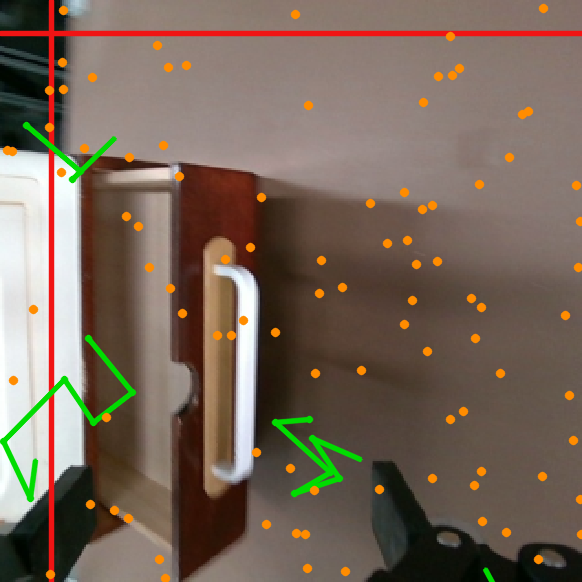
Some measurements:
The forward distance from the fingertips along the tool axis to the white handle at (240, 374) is 18.7cm.
